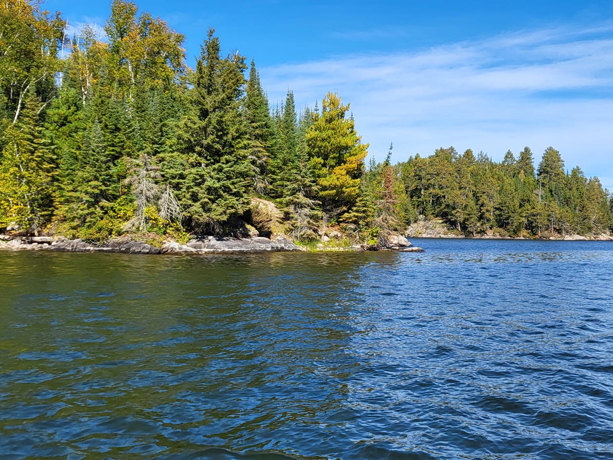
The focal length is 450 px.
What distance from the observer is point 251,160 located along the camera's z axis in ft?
204

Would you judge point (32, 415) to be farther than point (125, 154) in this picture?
No

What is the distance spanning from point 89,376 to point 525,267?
42261mm

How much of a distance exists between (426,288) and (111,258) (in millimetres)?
27956

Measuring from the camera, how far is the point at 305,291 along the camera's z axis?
2577 cm

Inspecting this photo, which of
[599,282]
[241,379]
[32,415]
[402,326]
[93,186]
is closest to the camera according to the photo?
[32,415]

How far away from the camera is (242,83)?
57.2 metres

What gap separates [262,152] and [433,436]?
56.2m

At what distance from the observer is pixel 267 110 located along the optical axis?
2784 inches

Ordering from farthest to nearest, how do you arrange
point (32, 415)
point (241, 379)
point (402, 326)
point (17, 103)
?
point (17, 103) → point (402, 326) → point (241, 379) → point (32, 415)

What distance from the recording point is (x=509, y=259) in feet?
176

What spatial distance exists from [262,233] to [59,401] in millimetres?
49671

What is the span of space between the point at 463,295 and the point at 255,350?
15.6 meters

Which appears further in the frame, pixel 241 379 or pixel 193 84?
pixel 193 84

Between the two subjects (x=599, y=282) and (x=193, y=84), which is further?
(x=193, y=84)

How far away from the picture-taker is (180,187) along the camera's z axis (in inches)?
2090

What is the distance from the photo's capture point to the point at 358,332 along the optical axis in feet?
55.4

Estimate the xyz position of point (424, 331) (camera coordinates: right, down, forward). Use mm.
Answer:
(4594, 3918, 16998)

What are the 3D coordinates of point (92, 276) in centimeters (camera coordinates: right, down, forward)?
(-1270, 283, 3019)

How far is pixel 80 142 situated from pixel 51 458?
180 feet

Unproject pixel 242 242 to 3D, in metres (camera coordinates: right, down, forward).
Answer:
(-7.10, 1.51, 55.00)

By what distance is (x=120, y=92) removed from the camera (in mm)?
72453

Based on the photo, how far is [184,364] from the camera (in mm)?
12884
